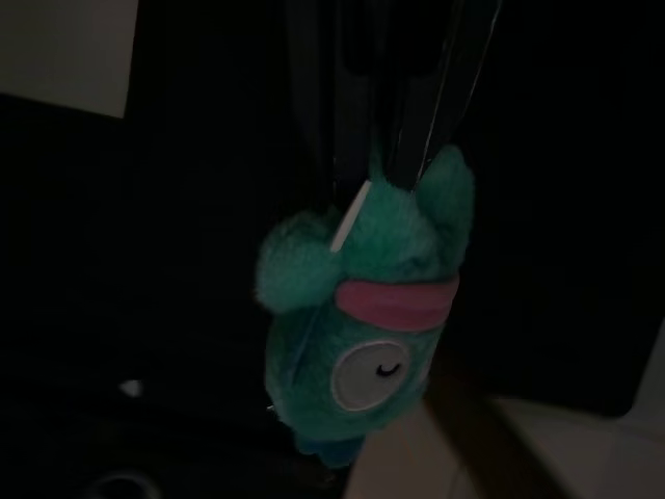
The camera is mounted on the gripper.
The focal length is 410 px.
Operator: Pick the nearer of the spot at x=449, y=77 and the teal plush keychain at x=357, y=323.
Robot: spot at x=449, y=77
Operator: Pick the nearer of the spot at x=347, y=93 and the spot at x=301, y=377.
Robot: spot at x=347, y=93
Operator: Pick the nearer of the spot at x=474, y=40 and the spot at x=642, y=388.
Robot: spot at x=474, y=40
Operator: Could you work out the distance between the spot at x=301, y=377 and the teal plush keychain at x=357, y=323? Use centimeters. Roughly is fine.
Robot: 2
Operator: Now find how far the spot at x=340, y=237 is from the spot at x=449, y=77. Use centimeters. Roughly is fine.
Robot: 4
